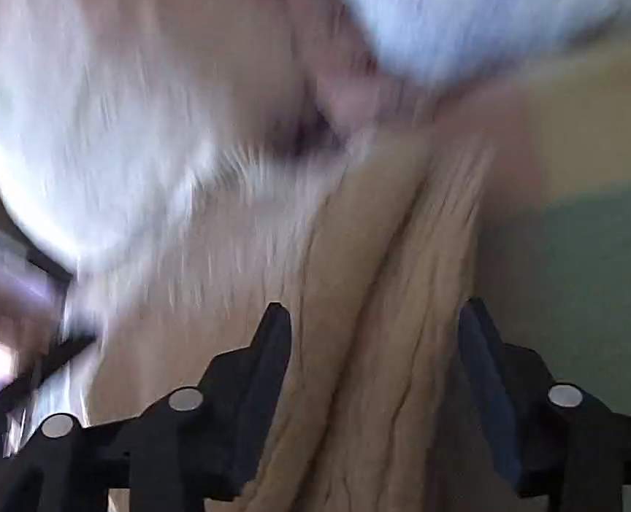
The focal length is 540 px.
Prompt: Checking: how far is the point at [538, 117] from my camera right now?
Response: approximately 184 millimetres

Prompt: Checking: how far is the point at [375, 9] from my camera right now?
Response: approximately 218 millimetres

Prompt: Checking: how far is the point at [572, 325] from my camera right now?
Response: approximately 139 millimetres

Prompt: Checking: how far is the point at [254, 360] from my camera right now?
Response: approximately 85 millimetres

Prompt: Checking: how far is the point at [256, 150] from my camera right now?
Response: approximately 296 millimetres

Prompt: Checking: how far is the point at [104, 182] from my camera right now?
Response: approximately 363 millimetres

